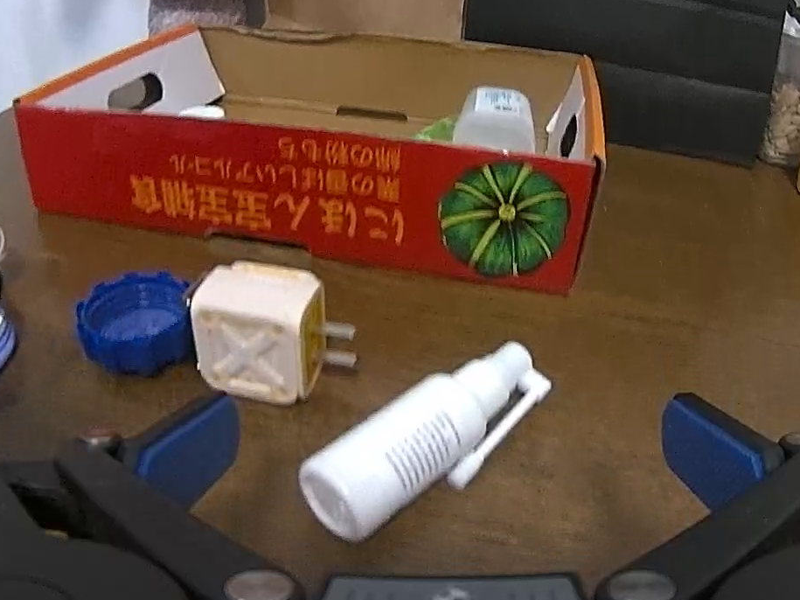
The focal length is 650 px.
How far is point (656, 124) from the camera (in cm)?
49.9
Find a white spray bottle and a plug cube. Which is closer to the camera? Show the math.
White spray bottle: pixel (416, 444), depth ~ 18.9 cm
Plug cube: pixel (254, 335), depth ~ 21.7 cm
Compare the depths: 18.9 < 21.7
Answer: white spray bottle
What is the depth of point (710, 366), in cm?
27.0
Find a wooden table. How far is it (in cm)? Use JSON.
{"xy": [713, 313], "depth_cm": 30.5}
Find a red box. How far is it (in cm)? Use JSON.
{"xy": [311, 208], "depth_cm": 30.6}
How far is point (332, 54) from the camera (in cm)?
49.8
